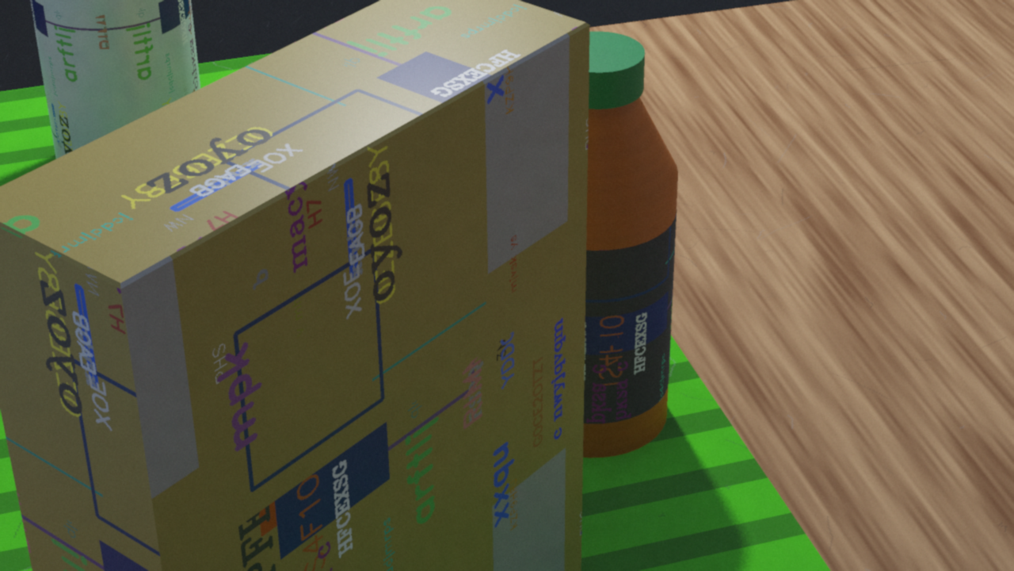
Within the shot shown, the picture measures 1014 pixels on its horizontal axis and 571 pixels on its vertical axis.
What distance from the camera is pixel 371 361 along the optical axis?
46.2cm

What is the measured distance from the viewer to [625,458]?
649mm

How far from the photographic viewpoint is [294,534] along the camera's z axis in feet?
1.515

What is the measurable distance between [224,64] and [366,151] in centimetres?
49.8

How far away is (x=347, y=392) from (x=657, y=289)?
18.8 cm

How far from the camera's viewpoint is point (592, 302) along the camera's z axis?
2.013ft

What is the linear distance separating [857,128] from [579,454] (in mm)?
343

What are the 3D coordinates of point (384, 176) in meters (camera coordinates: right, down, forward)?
(-0.029, -0.026, 0.441)

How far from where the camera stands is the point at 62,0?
75.1cm

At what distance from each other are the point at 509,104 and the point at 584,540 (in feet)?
0.637

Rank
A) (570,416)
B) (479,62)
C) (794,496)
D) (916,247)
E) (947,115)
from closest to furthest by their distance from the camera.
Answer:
1. (479,62)
2. (570,416)
3. (794,496)
4. (916,247)
5. (947,115)

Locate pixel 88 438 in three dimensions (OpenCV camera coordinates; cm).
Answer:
(-9.5, 3.5, 42.1)

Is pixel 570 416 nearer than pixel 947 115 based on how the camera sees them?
Yes

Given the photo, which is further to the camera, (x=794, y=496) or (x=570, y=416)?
(x=794, y=496)

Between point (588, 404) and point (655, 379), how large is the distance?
0.026 m

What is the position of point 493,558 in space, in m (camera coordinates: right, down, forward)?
(-0.004, 0.080, 0.545)

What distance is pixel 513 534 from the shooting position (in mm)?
550

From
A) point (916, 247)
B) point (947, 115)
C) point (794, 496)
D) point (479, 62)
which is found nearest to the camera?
point (479, 62)

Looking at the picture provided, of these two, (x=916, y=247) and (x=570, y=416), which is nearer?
(x=570, y=416)

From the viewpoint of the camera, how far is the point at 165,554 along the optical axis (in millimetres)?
424

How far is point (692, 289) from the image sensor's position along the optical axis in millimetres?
741

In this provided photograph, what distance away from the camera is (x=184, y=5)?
77.8 cm

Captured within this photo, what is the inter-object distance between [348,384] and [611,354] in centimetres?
18.4
